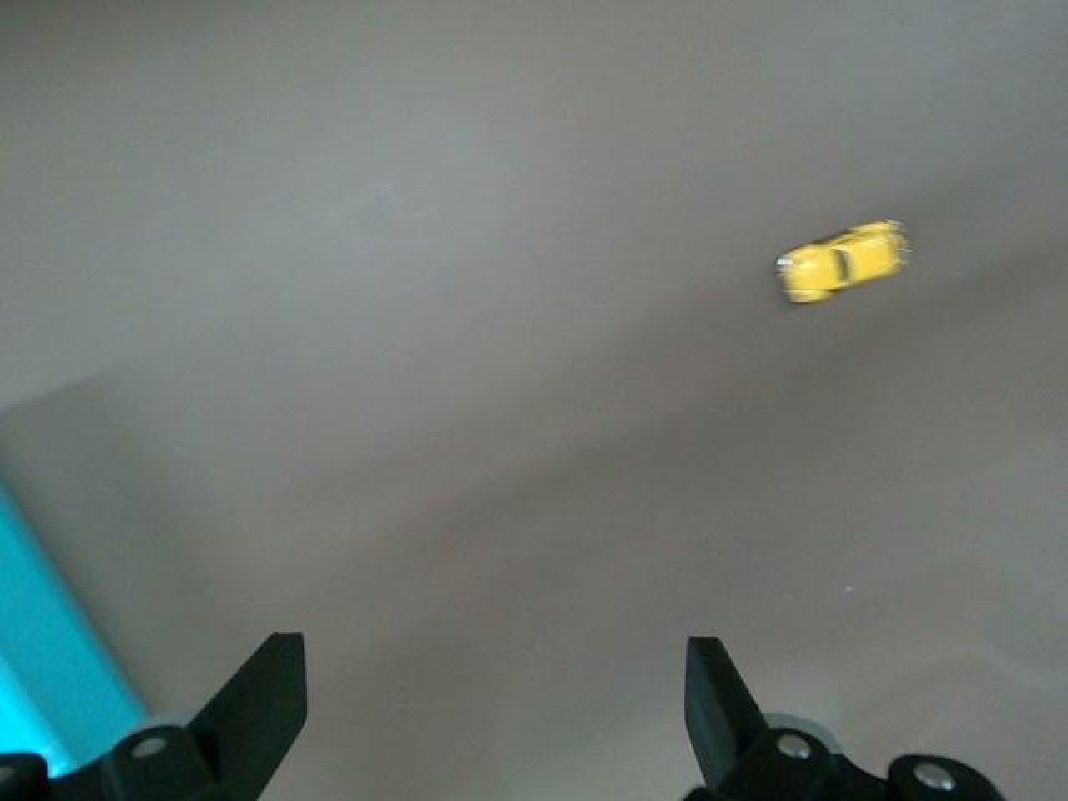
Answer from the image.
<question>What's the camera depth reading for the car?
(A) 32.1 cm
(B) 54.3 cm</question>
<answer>B</answer>
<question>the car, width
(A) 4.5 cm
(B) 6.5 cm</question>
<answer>A</answer>
